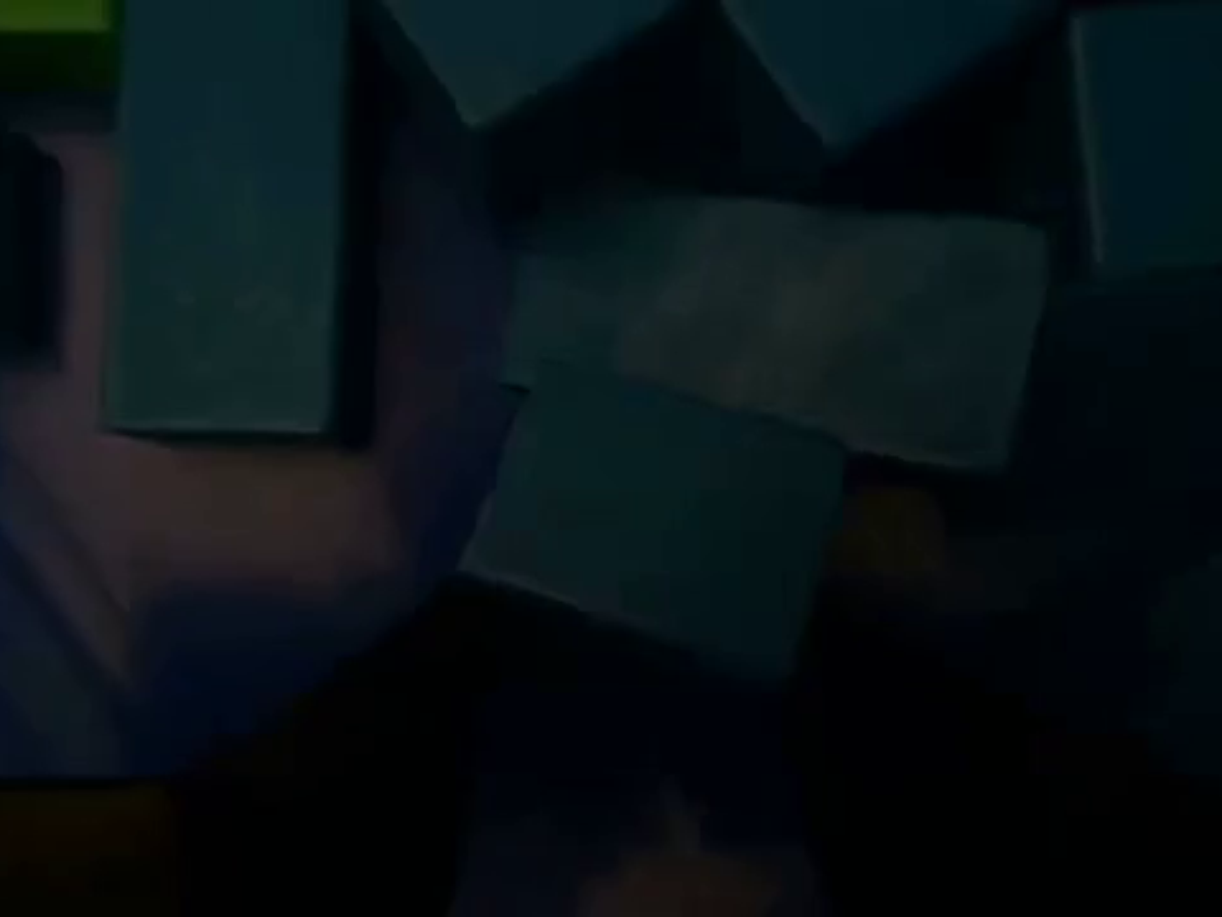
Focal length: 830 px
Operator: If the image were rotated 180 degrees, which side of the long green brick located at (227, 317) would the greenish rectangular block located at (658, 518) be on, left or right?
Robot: left
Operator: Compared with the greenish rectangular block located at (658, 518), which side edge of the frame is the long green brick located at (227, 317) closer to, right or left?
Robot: left
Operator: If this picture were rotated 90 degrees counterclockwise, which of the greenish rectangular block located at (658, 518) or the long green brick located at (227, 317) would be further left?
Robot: the long green brick
